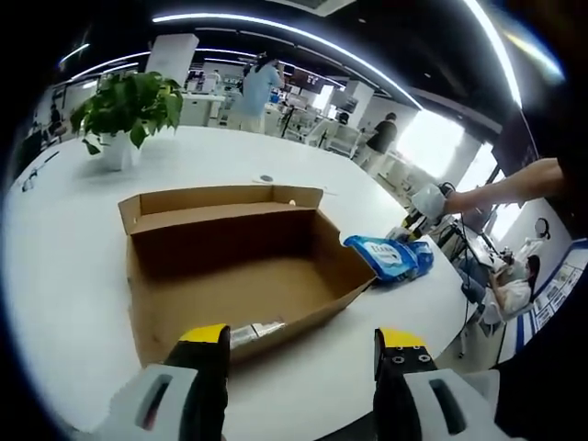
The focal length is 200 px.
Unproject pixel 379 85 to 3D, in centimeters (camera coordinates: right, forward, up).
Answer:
(208.0, 369.3, 414.6)

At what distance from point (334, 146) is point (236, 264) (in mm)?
3166

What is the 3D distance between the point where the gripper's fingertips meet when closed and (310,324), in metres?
0.125

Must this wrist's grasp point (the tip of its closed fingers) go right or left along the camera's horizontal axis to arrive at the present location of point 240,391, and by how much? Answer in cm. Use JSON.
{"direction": "left", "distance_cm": 6.8}

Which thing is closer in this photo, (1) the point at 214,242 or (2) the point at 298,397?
(2) the point at 298,397

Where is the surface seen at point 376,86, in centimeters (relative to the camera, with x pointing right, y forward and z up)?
(204.3, 386.0, 425.3)

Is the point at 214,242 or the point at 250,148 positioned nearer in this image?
the point at 214,242

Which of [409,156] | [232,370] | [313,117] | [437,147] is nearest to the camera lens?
[232,370]

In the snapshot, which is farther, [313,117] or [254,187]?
[313,117]

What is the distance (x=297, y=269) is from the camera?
32.8 centimetres

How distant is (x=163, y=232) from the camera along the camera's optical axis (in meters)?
0.185

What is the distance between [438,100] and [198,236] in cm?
486.3

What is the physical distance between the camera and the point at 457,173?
2994 millimetres

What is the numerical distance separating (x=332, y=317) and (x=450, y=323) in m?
0.359

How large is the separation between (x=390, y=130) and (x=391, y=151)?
53.22 inches

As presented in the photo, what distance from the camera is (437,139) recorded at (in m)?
3.225

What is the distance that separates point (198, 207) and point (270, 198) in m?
0.164

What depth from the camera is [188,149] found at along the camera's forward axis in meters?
0.543

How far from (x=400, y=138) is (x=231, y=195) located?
5.194 m

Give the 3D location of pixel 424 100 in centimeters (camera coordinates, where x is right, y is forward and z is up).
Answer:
(300.7, 315.9, 344.6)

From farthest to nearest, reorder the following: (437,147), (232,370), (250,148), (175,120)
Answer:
(437,147), (250,148), (175,120), (232,370)

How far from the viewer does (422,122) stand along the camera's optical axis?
11.371 ft

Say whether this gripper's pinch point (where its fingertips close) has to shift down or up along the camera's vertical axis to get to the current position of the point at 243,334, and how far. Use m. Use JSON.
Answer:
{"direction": "down", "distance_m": 0.055}

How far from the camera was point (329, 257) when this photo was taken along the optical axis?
1.039 feet

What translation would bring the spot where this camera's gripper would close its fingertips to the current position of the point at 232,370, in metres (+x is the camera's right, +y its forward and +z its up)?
(-0.078, 0.051, -0.101)

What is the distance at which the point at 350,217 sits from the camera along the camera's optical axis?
0.554m

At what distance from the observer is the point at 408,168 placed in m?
3.594
